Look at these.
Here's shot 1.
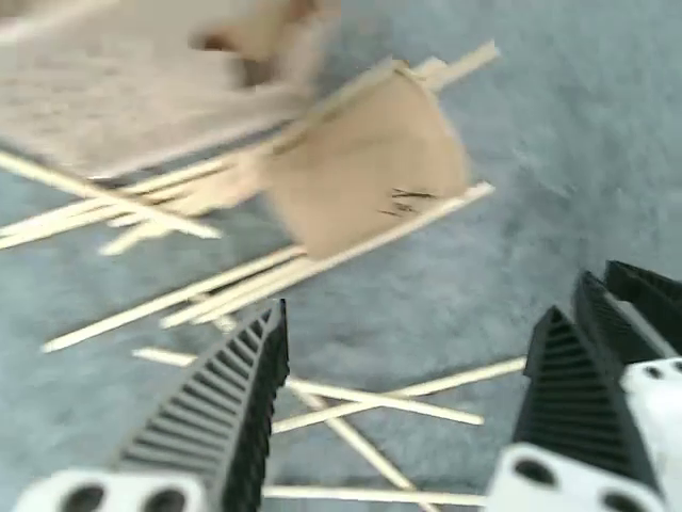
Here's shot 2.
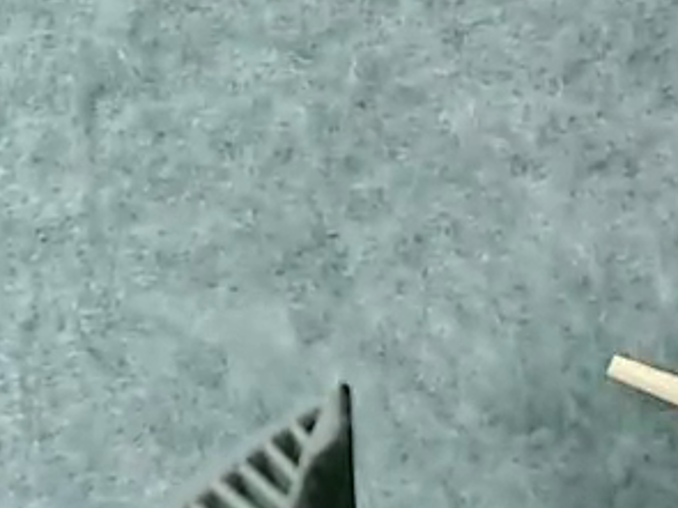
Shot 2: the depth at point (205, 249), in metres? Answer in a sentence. Measured from the camera, point (205, 249) is 0.22 meters away.
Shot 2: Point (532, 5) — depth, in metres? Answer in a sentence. Point (532, 5) is at a depth of 0.22 meters.
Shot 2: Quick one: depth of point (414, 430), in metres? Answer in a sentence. Point (414, 430) has a depth from the camera of 0.20 meters.
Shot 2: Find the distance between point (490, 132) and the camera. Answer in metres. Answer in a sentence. In camera coordinates, point (490, 132) has a depth of 0.21 meters.
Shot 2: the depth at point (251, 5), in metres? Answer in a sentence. Judging by eye, point (251, 5) is 0.23 meters from the camera.
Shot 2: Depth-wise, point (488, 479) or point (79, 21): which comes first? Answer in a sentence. Weighing point (488, 479) against point (79, 21) for camera distance, the nearer is point (488, 479).
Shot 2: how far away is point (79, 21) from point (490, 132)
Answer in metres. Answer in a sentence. Point (490, 132) and point (79, 21) sit about 0.09 meters from each other.
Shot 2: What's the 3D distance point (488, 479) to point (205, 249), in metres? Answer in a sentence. Taking depth into account, point (488, 479) and point (205, 249) are 0.07 meters apart.
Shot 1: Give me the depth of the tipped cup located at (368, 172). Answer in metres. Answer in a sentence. The distance from the camera to the tipped cup located at (368, 172) comes out to 0.24 meters.
